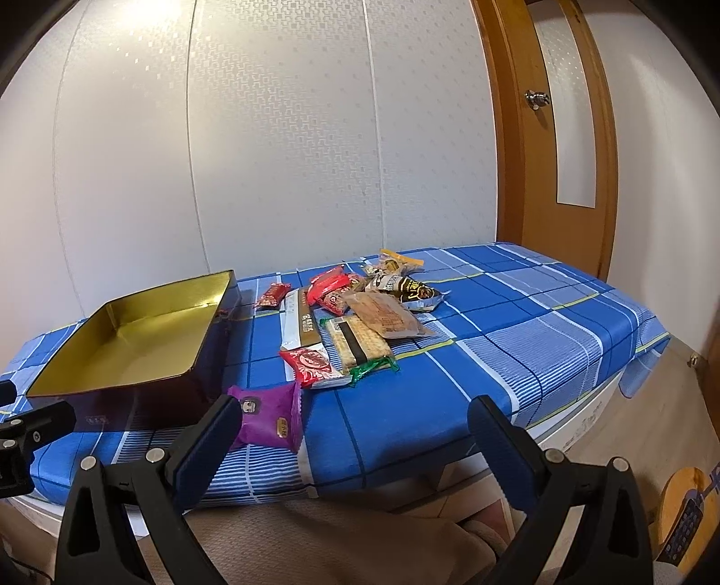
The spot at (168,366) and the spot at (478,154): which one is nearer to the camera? The spot at (168,366)
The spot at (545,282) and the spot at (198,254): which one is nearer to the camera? The spot at (545,282)
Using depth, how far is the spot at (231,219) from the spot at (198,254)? About 10.4 centimetres
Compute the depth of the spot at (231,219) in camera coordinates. About 50.7 centimetres
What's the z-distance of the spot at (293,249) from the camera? About 57.4 centimetres
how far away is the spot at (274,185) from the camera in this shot About 50.5 centimetres
